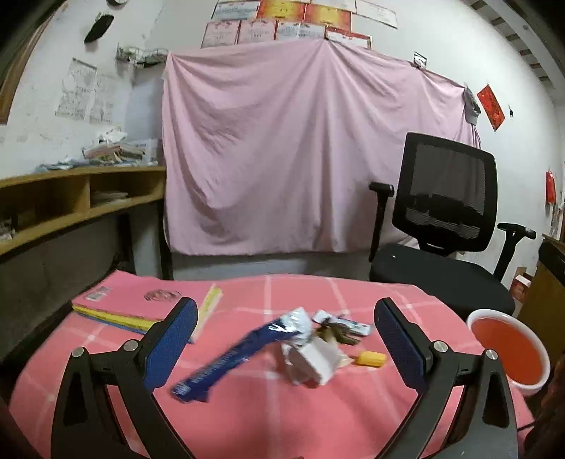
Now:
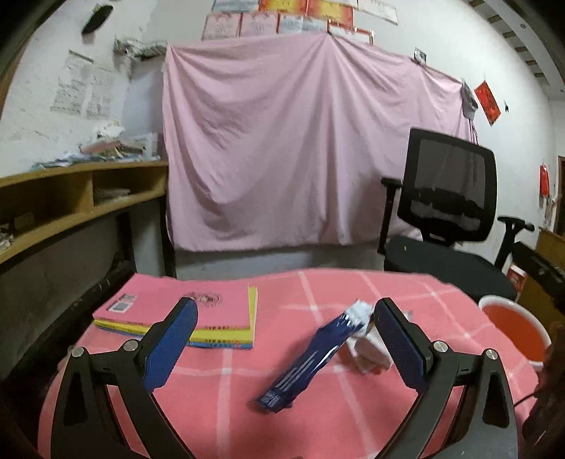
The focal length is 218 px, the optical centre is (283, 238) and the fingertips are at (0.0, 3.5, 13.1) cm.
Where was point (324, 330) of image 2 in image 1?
[254, 333]
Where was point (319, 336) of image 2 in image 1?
[249, 339]
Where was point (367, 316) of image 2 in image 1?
[312, 323]
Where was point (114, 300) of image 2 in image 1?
[92, 291]
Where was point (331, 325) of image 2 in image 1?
[263, 329]
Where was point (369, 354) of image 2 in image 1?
[300, 365]
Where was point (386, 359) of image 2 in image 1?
[315, 373]
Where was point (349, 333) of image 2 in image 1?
[280, 339]
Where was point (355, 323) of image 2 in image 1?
[291, 330]
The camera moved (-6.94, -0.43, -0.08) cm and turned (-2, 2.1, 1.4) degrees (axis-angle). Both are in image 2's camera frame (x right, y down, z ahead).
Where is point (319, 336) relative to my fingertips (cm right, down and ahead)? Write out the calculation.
Same point in image 1: (249, 339)
Lens distortion: too large to triangulate
Estimated depth ~ 17.9 cm
Right of the camera ~ 3.2 cm
Down from the camera ~ 8.8 cm
From the fingertips = (right, down, depth) - fingertips = (3.2, 8.8, 17.9) - (0.0, 3.5, 13.1) = (3.2, 5.3, 4.8) cm
If I closed now, would that point be between the fingertips? no
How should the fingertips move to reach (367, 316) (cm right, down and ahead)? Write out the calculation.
Same point in image 1: (312, 323)
Lens distortion: too large to triangulate
Estimated depth ~ 20.8 cm
Right of the camera ~ 8.9 cm
Down from the camera ~ 8.2 cm
From the fingertips = (right, down, depth) - fingertips = (8.9, 8.2, 20.8) - (0.0, 3.5, 13.1) = (8.9, 4.7, 7.7) cm
If I closed now, would that point be between the fingertips? no
